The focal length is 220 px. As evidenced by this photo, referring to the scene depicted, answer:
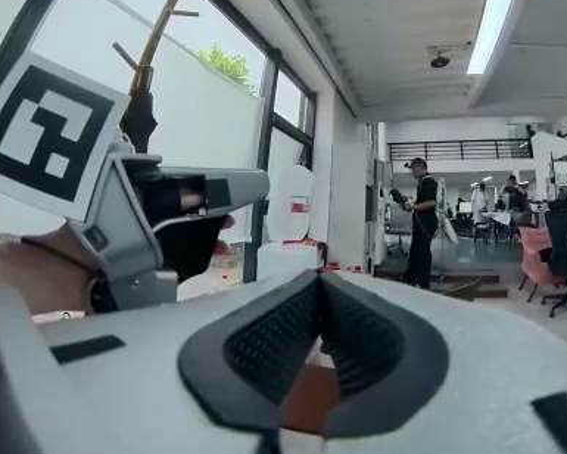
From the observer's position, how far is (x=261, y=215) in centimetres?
183.2

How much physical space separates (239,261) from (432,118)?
3352 mm

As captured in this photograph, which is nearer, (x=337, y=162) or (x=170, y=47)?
(x=170, y=47)

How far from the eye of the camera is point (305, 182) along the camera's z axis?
129.1 centimetres

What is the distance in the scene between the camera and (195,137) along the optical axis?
130.1cm

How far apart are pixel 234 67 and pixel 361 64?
5.241 feet

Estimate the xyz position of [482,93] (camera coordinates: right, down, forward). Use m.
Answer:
(2.811, -1.706, 1.954)

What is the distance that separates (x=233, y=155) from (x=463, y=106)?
332.9 centimetres

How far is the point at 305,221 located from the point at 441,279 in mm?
2617

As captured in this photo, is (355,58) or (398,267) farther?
(398,267)

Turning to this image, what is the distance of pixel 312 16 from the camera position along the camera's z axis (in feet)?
4.50

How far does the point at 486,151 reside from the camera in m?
3.68

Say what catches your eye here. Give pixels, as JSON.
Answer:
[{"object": "swivel chair", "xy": [566, 242]}]

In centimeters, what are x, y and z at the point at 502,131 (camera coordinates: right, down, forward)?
(515.0, -187.1, 333.2)

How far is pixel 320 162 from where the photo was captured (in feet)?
7.95

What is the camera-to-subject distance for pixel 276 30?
4.526 feet

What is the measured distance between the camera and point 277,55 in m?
1.65

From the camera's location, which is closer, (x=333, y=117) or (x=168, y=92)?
(x=168, y=92)
